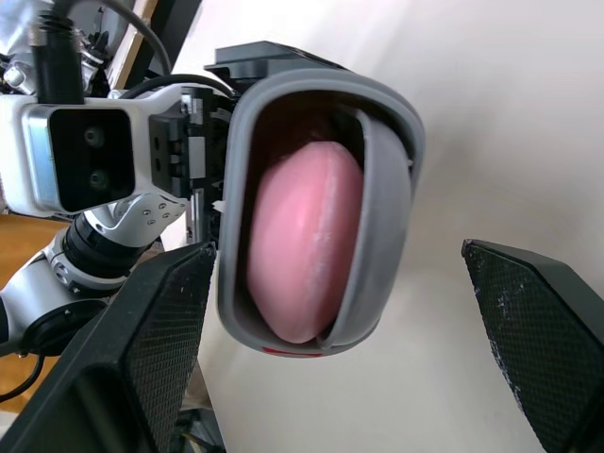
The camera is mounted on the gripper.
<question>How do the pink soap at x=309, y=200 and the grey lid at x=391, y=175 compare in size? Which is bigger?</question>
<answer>the grey lid</answer>
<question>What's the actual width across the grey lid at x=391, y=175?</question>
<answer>about 4.1 cm</answer>
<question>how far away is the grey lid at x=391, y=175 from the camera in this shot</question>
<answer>about 7.7 cm</answer>
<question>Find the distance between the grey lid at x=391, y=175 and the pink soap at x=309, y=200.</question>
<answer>about 1.8 cm</answer>
